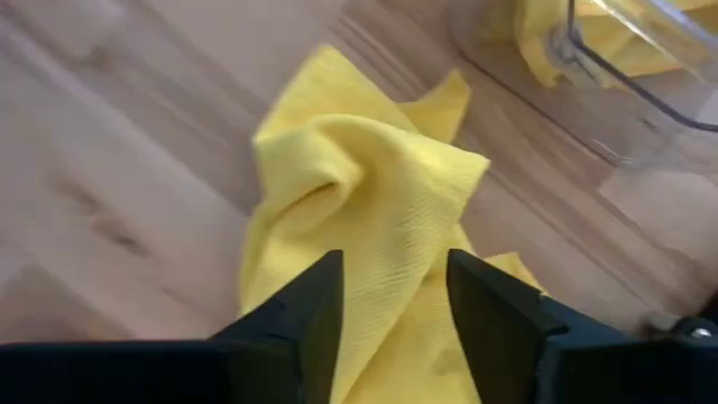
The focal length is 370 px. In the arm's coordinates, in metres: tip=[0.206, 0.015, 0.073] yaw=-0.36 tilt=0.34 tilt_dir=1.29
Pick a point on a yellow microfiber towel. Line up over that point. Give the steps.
Yellow microfiber towel: at (370, 181)
Spot straight below the gripper: (395, 248)
Gap right in the image ≈ -0.009 m
Gap up in the image ≈ 0.027 m
Image right, in the arm's axes = (cos(yaw), sin(yaw)) = (cos(-0.36), sin(-0.36)) = (0.936, -0.352)
Image up, in the arm's axes = (-sin(yaw), cos(yaw)) = (0.352, 0.936)
Move = gap right × image right + gap up × image up = -0.009 × (0.936, -0.352) + 0.027 × (0.352, 0.936) = (0.001, 0.028) m
New position = tip + move = (0.206, 0.015) + (0.001, 0.028) = (0.207, 0.043) m
Length of the move = √(0.001² + 0.028²) = 0.028 m
Lined up already (within 0.02 m)? 0.028 ≥ 0.02, so no
